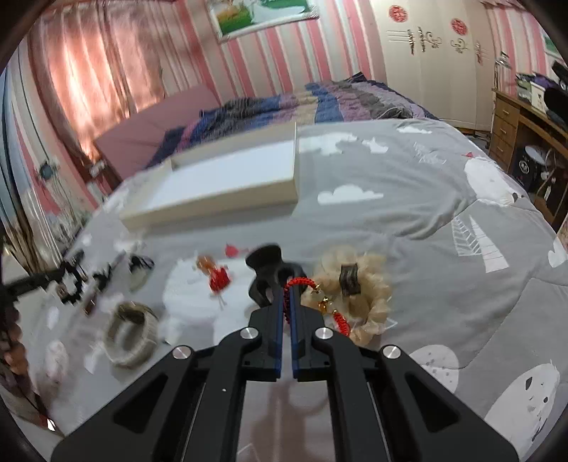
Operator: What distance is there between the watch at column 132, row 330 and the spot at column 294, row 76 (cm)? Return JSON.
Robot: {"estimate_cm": 303}
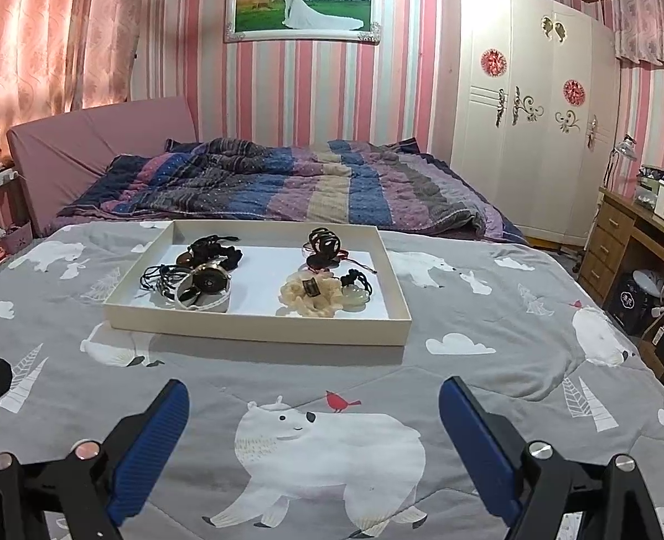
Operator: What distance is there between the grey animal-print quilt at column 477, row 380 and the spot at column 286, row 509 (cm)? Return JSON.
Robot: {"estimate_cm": 22}
